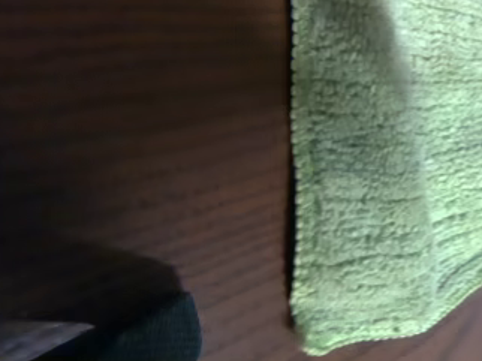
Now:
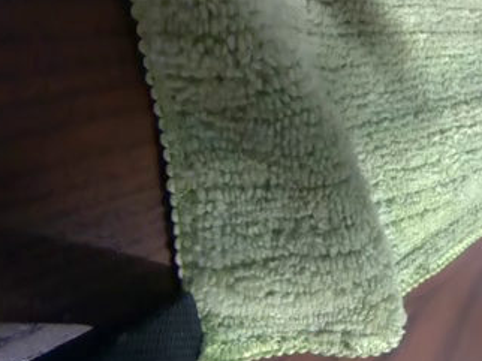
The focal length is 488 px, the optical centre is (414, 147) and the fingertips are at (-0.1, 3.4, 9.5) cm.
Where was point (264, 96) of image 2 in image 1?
[381, 128]
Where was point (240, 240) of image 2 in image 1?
[346, 242]
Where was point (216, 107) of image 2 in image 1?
[341, 136]
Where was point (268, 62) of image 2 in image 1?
[395, 102]
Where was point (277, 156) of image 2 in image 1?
[379, 174]
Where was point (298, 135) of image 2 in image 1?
[396, 159]
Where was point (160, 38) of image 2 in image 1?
[321, 83]
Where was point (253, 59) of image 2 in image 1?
[383, 101]
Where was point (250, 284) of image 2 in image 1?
[352, 277]
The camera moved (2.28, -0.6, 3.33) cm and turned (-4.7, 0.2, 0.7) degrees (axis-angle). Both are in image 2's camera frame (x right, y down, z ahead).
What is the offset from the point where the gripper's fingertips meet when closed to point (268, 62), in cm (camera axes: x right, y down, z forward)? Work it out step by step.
In image 1: (395, 102)
Lens distortion: small
With the camera's turn undone = (395, 102) rotated by (4.7, -0.2, -0.7) degrees = (392, 61)
Parallax in x = 392 - 268 = 124 px
Pixels from centre = 392 - 414 = -22 px
Depth = (focal length · move right - pixels from centre · move ahead) / parallax = (488 · 2.28 - (-22) · 3.33) / 124 = (1112.64 - (-73.26)) / 124 = 1185.9 / 124 = 9.6 cm
Right of the camera = (x - centre x) · depth / focal length = (268 - 414) · 9.6 / 488 = -2.9 cm
Down from the camera = (y - centre y) · depth / focal length = (62 - 147) · 9.6 / 488 = -1.7 cm
Offset = (right, down, depth) - fingertips = (-2.9, -1.7, 9.6) - (-0.1, 3.4, 9.5) = (-2.8, -5.1, 0.1) cm
Between the fingers? no
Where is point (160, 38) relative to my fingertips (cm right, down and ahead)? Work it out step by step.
In image 1: (321, 83)
Lens distortion: small
With the camera's turn undone = (321, 83) rotated by (4.7, -0.2, -0.7) degrees = (317, 43)
Parallax in x = 317 - 160 = 157 px
Pixels from centre = 317 - 414 = -97 px
Depth = (focal length · move right - pixels from centre · move ahead) / parallax = (488 · 2.28 - (-97) · 3.33) / 157 = (1112.64 - (-323.01)) / 157 = 1435.65 / 157 = 9.1 cm
Right of the camera = (x - centre x) · depth / focal length = (160 - 414) · 9.1 / 488 = -4.7 cm
Down from the camera = (y - centre y) · depth / focal length = (38 - 147) · 9.1 / 488 = -2.0 cm
Offset = (right, down, depth) - fingertips = (-4.7, -2.0, 9.1) - (-0.1, 3.4, 9.5) = (-4.6, -5.4, -0.4) cm
Between the fingers? no
